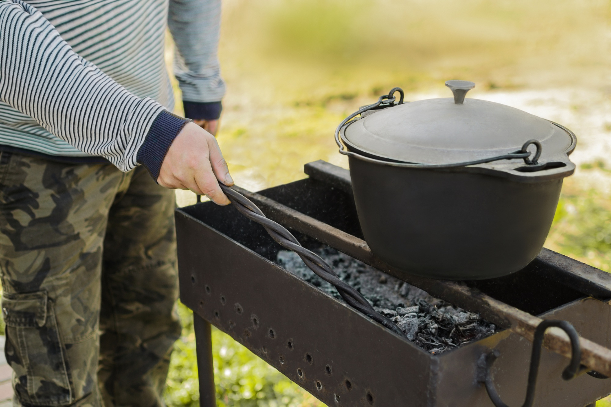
Say the depth of the navy blue cuff at (x=159, y=141). Use meters. Digits only.
Answer: 1.25
Tell me the distance from the viewpoint to the pot lid at (x=451, y=130). Use meters. Digits only.
Answer: 1.10
Depth estimate for the metal bail handle at (x=458, y=100), please. Use meters. Digits only.
Answer: 1.16
